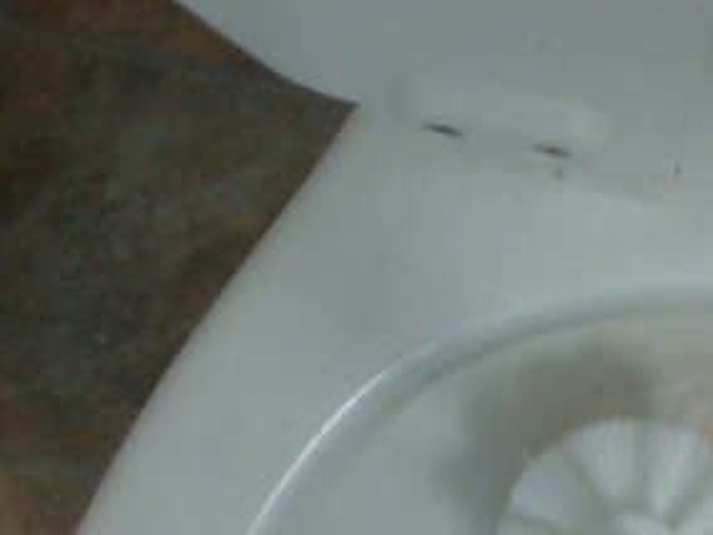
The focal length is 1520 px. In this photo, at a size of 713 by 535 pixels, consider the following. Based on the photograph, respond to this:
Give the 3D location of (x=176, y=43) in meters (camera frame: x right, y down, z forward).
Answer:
(-0.074, -0.092, 0.639)

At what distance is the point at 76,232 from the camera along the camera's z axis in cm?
63.9

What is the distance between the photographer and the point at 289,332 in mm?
272

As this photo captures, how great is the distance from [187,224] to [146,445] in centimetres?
36.4

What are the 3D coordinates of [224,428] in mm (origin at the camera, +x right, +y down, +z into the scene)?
(-24, 29, 274)

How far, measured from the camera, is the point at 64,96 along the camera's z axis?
0.642 m

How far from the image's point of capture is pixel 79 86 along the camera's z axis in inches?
25.26

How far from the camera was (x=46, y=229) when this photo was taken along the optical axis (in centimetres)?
64.0

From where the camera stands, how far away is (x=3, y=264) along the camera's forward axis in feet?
2.101

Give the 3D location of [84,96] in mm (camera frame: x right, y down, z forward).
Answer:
(-113, -71, 641)

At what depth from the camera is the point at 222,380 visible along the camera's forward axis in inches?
10.78

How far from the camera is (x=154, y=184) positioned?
25.08 inches

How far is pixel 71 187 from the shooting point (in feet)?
2.098
